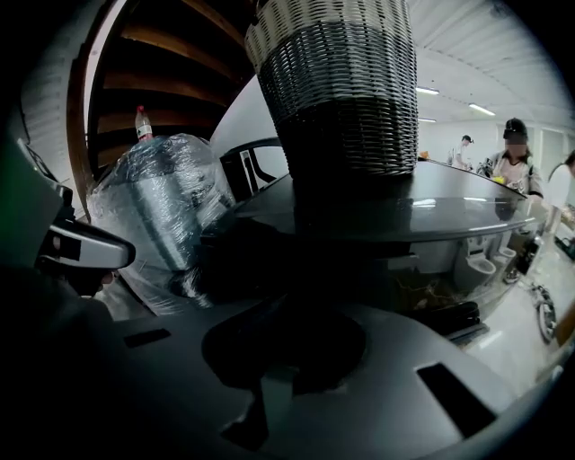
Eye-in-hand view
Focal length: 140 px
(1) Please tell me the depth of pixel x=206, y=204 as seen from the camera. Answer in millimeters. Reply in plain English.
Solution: The distance from the camera to pixel x=206, y=204 is 449 mm.
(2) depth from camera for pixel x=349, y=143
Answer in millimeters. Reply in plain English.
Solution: The picture puts pixel x=349, y=143 at a depth of 189 mm.
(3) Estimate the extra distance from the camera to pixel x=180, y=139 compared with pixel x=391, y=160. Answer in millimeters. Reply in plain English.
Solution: Measured from the camera, pixel x=180, y=139 sits behind pixel x=391, y=160 by 158 mm.
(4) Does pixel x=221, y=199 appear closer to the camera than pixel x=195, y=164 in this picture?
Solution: no
